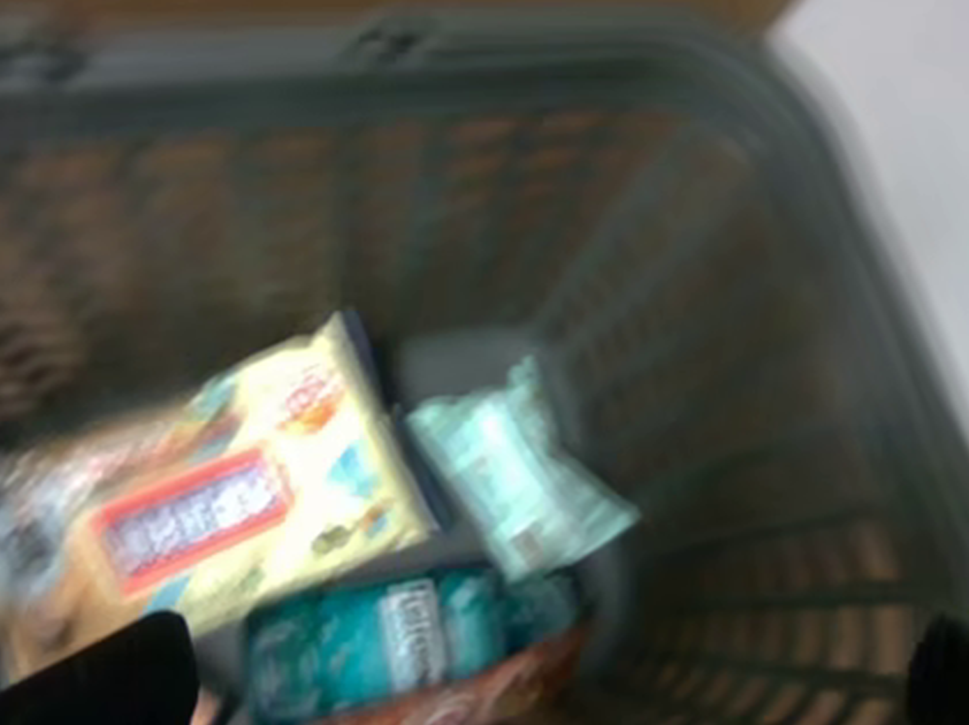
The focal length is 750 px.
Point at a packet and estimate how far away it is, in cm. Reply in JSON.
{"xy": [199, 507], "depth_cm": 37.2}
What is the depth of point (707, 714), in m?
0.35
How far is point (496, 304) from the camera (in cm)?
47.0
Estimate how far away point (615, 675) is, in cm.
43.2
